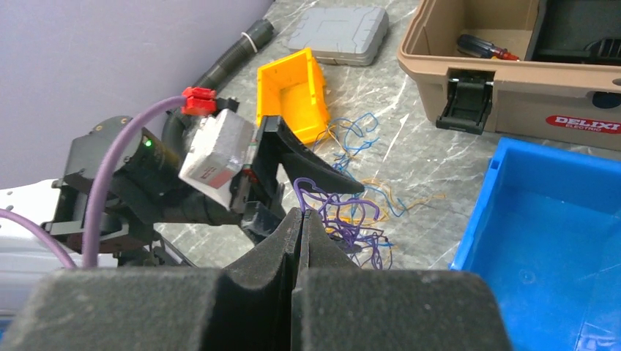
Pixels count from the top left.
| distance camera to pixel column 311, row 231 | 0.11m |
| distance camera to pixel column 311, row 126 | 0.58m |
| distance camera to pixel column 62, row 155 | 0.65m |
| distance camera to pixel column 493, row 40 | 0.54m |
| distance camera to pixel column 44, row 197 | 0.29m |
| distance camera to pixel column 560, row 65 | 0.31m |
